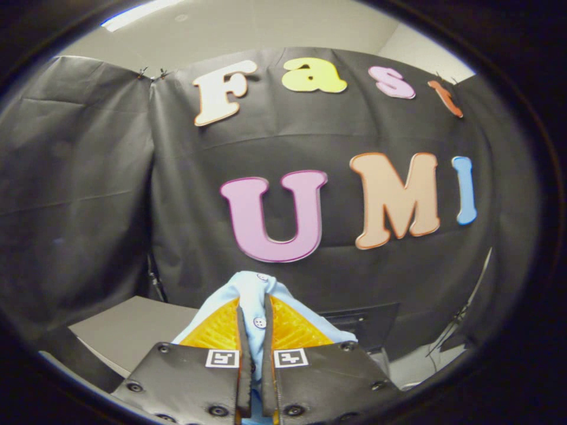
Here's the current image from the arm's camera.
[request] Work out how far pixel (326, 221) is from the camera's viewpoint. Measure in cm. Return JSON.
[reply] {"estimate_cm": 53.9}
[request] distance from camera to pixel (187, 154)? Measure in cm. Return JSON.
[reply] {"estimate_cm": 55.8}
[request] Camera distance of pixel (214, 319)? Measure in cm. Return JSON.
[reply] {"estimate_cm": 8.9}
[request] Could you check if pixel (357, 192) is closer to the camera than 22 centimetres? Return JSON.
[reply] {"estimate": false}
[request] Tell me the distance from the camera to pixel (369, 180). Measure in cm. Return JSON.
[reply] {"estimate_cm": 50.7}
[request] Estimate how far from the lens pixel (409, 186) is. Measure in cm. Return JSON.
[reply] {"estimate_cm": 49.9}
[request] what's the real distance pixel (326, 221) to pixel (409, 186)
Measure in cm. Return JSON.
[reply] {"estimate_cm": 29.3}
[request] Tell me how far into the scene pixel (244, 169) sits, measured from the camera. Measure in cm. Return JSON.
[reply] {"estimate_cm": 55.3}
